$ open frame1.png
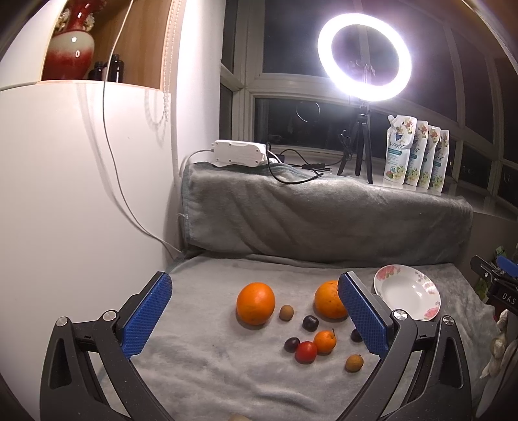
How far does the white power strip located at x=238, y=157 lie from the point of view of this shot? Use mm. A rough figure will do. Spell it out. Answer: four hundred twenty-eight millimetres
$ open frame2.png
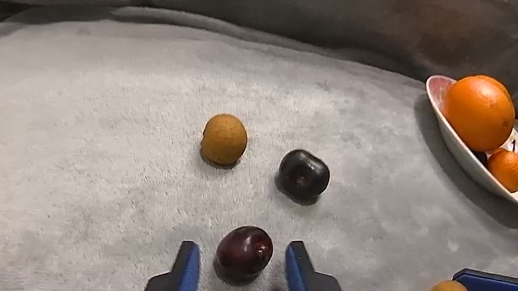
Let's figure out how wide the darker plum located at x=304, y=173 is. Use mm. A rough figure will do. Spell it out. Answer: twenty-seven millimetres
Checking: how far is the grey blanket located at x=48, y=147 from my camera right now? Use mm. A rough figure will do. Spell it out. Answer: one hundred forty-two millimetres
